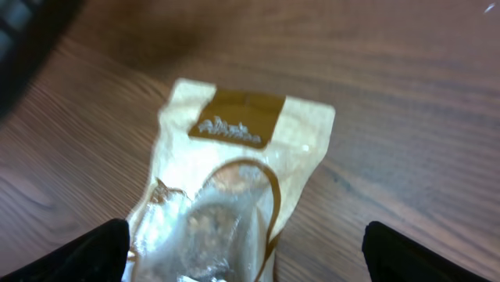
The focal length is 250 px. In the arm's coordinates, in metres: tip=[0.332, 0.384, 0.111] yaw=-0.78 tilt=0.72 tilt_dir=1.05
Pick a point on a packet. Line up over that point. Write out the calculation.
Packet: pixel (242, 145)
Going straight down, the gripper lands at: (277, 220)
Error right in the image ≈ -0.025 m
Error up in the image ≈ 0.057 m
Image right, in the arm's axes = (cos(yaw), sin(yaw)) = (cos(-0.78), sin(-0.78)) = (0.711, -0.703)
Image up, in the arm's axes = (-sin(yaw), cos(yaw)) = (0.703, 0.711)
Move = error right × image right + error up × image up = -0.025 × (0.711, -0.703) + 0.057 × (0.703, 0.711) = (0.022, 0.058) m
Goal = tip + move = (0.332, 0.384) + (0.022, 0.058) = (0.354, 0.442) m
Length of the move = √(0.022² + 0.058²) = 0.062 m
Already lined up (within 0.02 m)? 0.062 ≥ 0.02, so no
